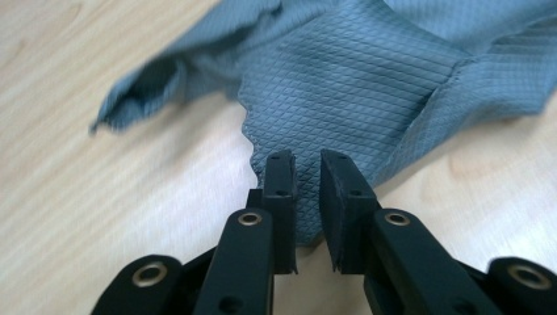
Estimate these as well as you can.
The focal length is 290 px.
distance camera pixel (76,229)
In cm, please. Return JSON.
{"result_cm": 12.8}
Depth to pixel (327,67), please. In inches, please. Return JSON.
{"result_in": 4.2}
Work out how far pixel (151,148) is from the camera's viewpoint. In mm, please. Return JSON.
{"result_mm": 136}
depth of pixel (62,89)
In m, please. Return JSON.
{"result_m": 0.161}
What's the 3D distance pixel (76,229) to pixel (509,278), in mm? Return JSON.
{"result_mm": 154}
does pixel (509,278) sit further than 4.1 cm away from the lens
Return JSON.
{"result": true}
